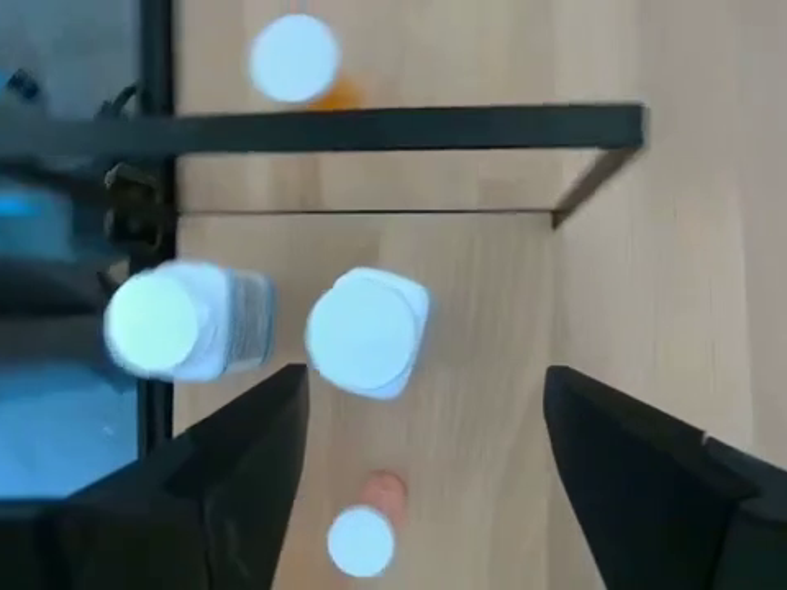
the white cap @ 295,54 left-right relation to gripper = left
the white cap @ 295,54 approach-axis distance ahead of gripper = 190 millimetres
fingers-to-white cap @ 295,54 vertical offset, tool frame = 74 millimetres up
